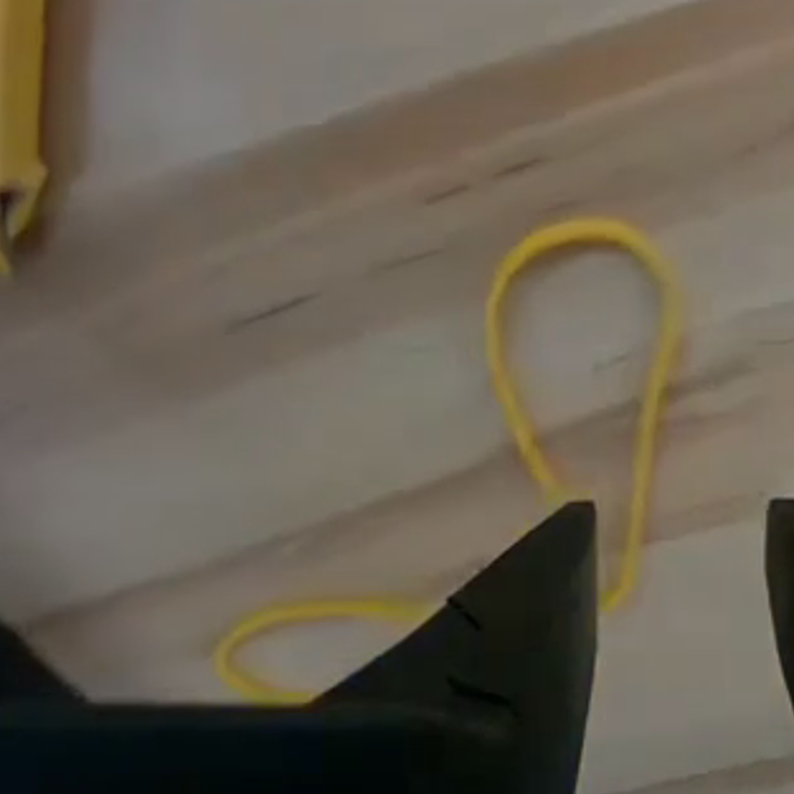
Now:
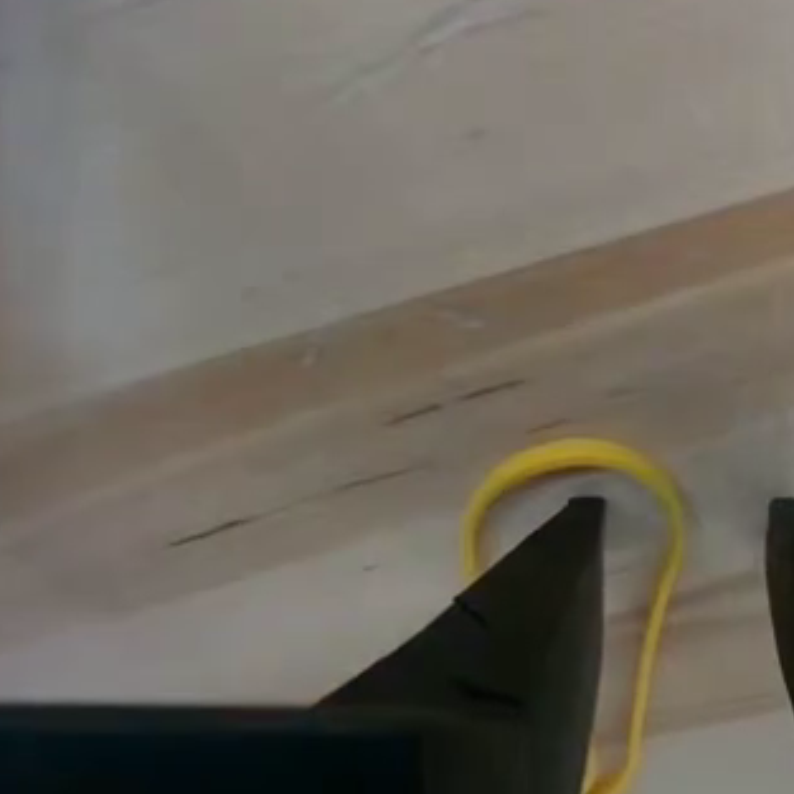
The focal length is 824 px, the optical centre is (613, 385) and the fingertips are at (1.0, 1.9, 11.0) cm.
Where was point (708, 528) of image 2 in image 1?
[699, 313]
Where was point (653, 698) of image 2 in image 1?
[649, 500]
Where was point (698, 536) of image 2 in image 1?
[691, 322]
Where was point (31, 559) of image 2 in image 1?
[108, 344]
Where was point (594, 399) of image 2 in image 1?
[604, 176]
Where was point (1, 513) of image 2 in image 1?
[90, 293]
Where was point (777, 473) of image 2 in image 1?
[757, 256]
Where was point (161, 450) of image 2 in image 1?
[231, 228]
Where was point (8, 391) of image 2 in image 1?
[113, 162]
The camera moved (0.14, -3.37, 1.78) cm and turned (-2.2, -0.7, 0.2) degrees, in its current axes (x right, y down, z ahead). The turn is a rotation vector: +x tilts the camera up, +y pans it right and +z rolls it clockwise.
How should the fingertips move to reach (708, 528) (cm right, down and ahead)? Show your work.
Match in image 1: (699, 313)
Lens distortion: small
Without the rotation = (699, 313) rotated by (2.2, 0.7, -0.2) degrees = (709, 281)
Disparity in y = 281 - 528 = -247 px
Pixels from centre = 281 - 385 = -104 px
Depth = (focal length * move down - pixels from centre * move ahead) / disparity = (824 * (-3.37) - (-104) * 1.78) / (-247) = (-2776.88 - (-185.12)) / (-247) = -2591.76 / (-247) = 10.5 cm
Right of the camera = (x - centre x) * depth / focal length = (708 - 613) * 10.5 / 824 = 1.2 cm
Down from the camera = (y - centre y) * depth / focal length = (528 - 385) * 10.5 / 824 = 1.8 cm
Offset = (right, down, depth) - fingertips = (1.2, 1.8, 10.5) - (1.0, 1.9, 11.0) = (0.2, -0.1, -0.5) cm
Between the fingers? yes
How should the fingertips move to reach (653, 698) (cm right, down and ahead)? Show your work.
Match in image 1: (649, 500)
Lens distortion: small
Without the rotation = (649, 500) rotated by (2.2, 0.7, -0.2) degrees = (659, 468)
Disparity in y = 468 - 698 = -230 px
Pixels from centre = 468 - 385 = 83 px
Depth = (focal length * move down - pixels from centre * move ahead) / disparity = (824 * (-3.37) - 83 * 1.78) / (-230) = (-2776.88 - 147.74) / (-230) = -2924.62 / (-230) = 12.7 cm
Right of the camera = (x - centre x) * depth / focal length = (653 - 613) * 12.7 / 824 = 0.6 cm
Down from the camera = (y - centre y) * depth / focal length = (698 - 385) * 12.7 / 824 = 4.8 cm
Offset = (right, down, depth) - fingertips = (0.6, 4.8, 12.7) - (1.0, 1.9, 11.0) = (-0.4, 2.9, 1.7) cm
Between the fingers? no
